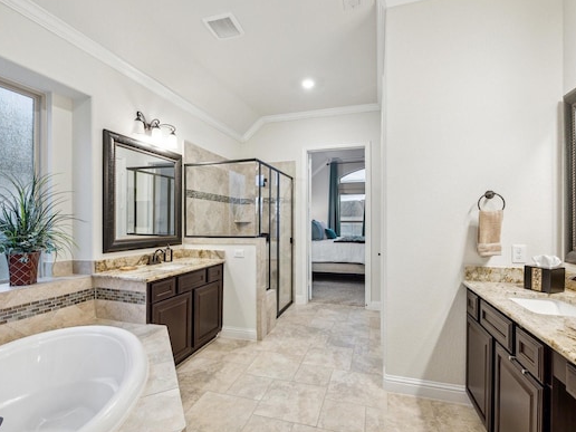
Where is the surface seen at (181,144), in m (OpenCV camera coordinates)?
(-1.21, -0.80, 3.24)

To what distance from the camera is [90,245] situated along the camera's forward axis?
7.22 ft

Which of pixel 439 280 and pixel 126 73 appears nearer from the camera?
pixel 439 280

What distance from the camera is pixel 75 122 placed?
2.24 metres

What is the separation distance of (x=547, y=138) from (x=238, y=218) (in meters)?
3.02

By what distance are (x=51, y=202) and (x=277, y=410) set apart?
2.17m

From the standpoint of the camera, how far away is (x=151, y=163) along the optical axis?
284 cm

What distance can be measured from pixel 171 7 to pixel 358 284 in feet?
15.9

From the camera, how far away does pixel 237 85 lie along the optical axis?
11.2ft

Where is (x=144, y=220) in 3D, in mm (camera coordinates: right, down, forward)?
(-1376, 46, 2745)

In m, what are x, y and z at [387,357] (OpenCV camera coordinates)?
(0.72, 1.03, 2.06)

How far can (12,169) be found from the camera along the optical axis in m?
1.96

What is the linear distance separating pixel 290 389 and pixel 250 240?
55.0 inches

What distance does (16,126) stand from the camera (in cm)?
200

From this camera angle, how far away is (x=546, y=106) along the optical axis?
180 cm

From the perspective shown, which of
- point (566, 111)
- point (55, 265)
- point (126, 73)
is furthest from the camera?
point (126, 73)

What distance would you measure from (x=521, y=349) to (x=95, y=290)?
2.64 metres

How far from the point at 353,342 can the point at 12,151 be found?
10.5 ft

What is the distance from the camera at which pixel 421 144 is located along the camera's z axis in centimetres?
200

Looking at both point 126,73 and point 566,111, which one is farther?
point 126,73

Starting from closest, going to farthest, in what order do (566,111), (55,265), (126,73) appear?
(566,111) < (55,265) < (126,73)

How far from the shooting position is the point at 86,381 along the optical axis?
1.53 metres

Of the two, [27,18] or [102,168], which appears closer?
[27,18]
